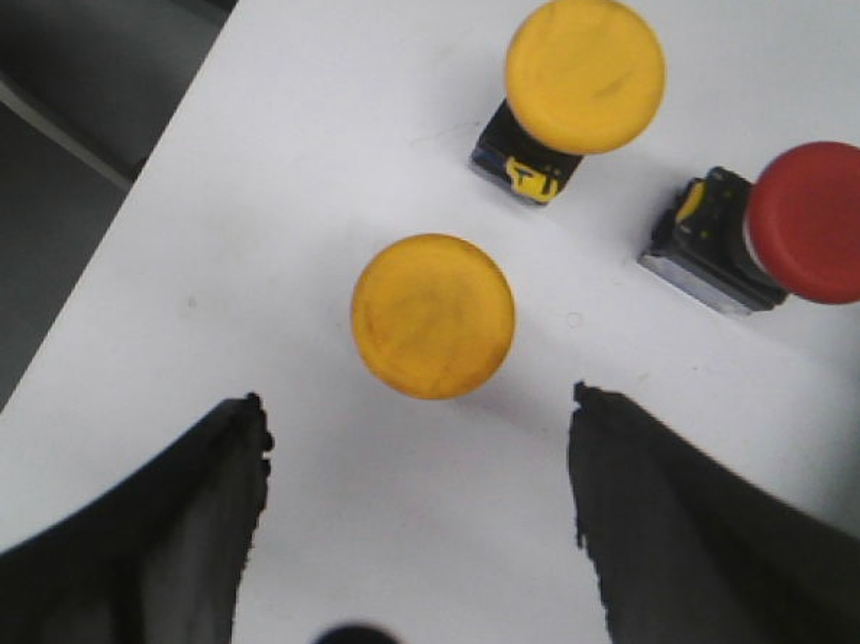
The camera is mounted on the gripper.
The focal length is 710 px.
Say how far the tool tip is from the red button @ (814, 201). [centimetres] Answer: 11.8 cm in a straight line.
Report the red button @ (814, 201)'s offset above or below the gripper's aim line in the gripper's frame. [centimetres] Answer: The gripper should go 3.0 cm up.
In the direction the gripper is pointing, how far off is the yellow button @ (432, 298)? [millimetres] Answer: Approx. 53 mm.
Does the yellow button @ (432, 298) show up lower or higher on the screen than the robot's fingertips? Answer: The yellow button @ (432, 298) is higher in the image.
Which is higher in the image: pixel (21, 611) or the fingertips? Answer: The fingertips are higher in the image.
